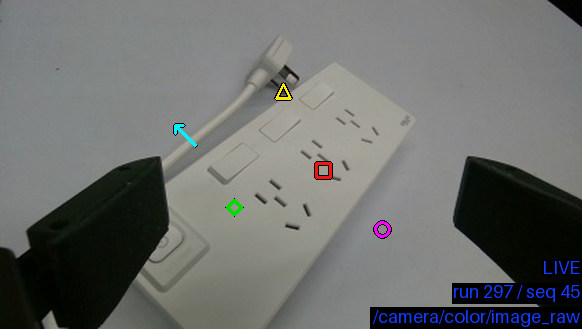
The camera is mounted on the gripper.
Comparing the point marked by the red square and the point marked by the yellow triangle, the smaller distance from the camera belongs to the point marked by the red square.
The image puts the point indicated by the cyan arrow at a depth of 209 mm.
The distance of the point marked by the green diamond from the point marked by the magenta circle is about 104 mm.
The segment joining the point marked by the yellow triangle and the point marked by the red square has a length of 93 mm.
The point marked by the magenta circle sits 202 mm from the camera.
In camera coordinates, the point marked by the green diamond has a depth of 159 mm.
